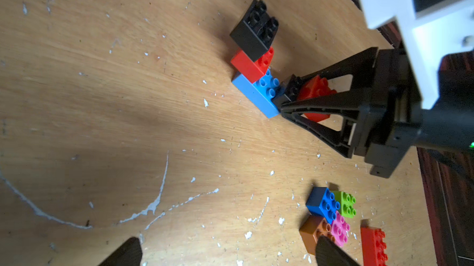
Across and up/down, how far is the black brick seen at (291, 88) from where the TCP is pointing, in inches?
right by 2.9; up by 1.9
How far forward is the black brick seen at (291, 88), measured from the fingertips along where the gripper points, in inches? Just the number.
5.4
